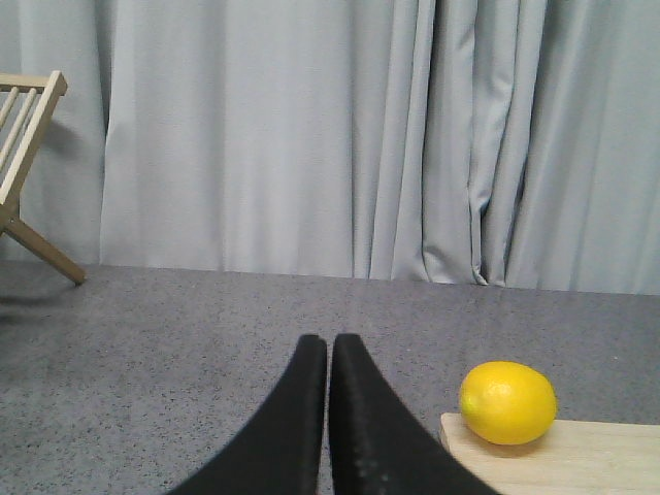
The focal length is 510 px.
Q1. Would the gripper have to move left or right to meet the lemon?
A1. right

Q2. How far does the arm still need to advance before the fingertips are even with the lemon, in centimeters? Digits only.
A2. 22.8

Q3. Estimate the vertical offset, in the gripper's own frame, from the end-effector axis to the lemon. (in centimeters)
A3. down 19.2

